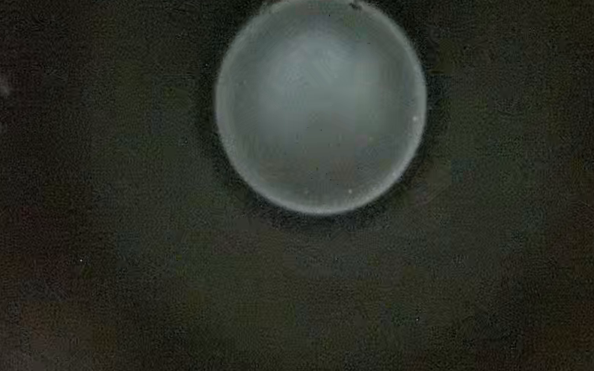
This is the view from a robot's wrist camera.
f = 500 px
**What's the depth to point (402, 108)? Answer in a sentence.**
Point (402, 108) sits about 13.8 centimetres away.

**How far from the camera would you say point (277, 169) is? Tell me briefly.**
Close to 14.4 centimetres.

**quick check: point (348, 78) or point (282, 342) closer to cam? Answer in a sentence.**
I'd say point (282, 342).

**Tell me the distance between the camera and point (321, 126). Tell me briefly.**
Around 14.1 centimetres.

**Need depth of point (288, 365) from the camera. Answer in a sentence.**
It's about 8.8 centimetres away.

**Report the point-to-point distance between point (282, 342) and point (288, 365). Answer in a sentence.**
They're about 0.5 centimetres apart.

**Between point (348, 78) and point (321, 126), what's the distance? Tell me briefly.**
Approximately 1.5 centimetres.

